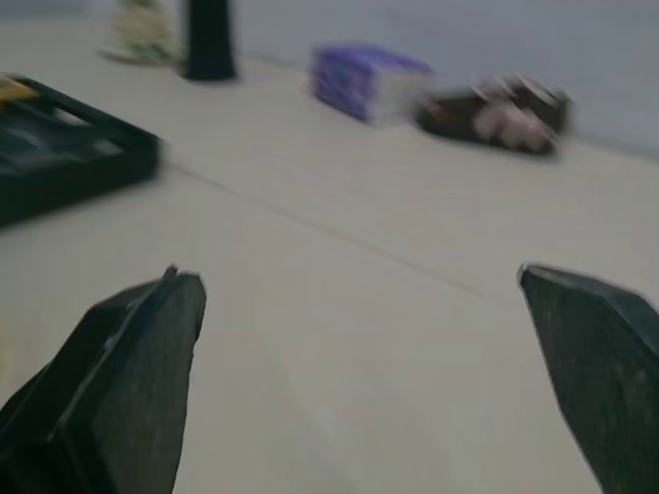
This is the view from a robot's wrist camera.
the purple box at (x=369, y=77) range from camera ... 50.2 centimeters
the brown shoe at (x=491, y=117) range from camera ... 47.9 centimeters
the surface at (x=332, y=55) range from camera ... 51.2 centimeters
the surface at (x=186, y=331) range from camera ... 9.0 centimeters
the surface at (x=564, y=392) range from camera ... 8.4 centimeters
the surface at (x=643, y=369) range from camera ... 6.2 centimeters
